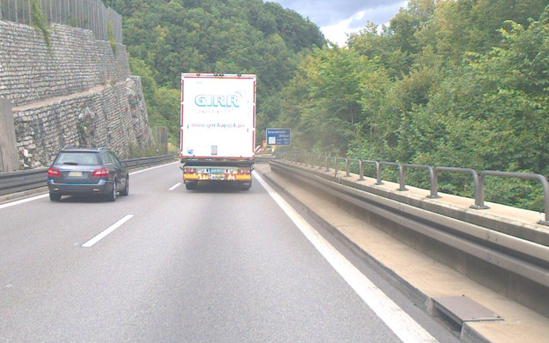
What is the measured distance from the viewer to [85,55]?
2063 inches

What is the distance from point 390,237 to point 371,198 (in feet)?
6.68

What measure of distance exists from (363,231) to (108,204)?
9.87 metres

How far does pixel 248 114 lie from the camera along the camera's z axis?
27.4 meters

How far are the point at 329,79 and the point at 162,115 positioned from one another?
31883mm

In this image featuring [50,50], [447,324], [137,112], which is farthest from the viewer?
[137,112]

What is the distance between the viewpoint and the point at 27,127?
30.8m

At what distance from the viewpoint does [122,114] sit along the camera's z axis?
6244cm

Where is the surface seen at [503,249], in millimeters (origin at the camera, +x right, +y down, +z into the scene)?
(2115, 690, 7890)

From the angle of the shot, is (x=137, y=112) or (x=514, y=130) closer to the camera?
(x=514, y=130)

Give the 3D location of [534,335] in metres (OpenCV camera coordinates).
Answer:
(1.95, 1.17, 6.40)

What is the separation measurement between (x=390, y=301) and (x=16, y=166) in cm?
2120

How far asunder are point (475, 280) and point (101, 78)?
5131 centimetres

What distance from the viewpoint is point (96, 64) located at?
56.4 metres

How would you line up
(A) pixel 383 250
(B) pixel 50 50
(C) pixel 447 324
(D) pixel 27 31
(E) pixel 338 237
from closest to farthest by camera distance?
(C) pixel 447 324 → (A) pixel 383 250 → (E) pixel 338 237 → (D) pixel 27 31 → (B) pixel 50 50

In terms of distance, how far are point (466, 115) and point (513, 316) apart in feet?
73.4

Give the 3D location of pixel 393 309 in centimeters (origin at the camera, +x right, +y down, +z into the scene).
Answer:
(116, 128, 822)

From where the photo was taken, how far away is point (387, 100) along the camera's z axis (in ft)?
115

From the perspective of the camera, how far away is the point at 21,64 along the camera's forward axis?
3412 centimetres

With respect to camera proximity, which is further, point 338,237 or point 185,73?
point 185,73

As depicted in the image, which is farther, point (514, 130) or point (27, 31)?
point (27, 31)

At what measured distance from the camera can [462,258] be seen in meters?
9.50

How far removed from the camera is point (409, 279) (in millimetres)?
9295
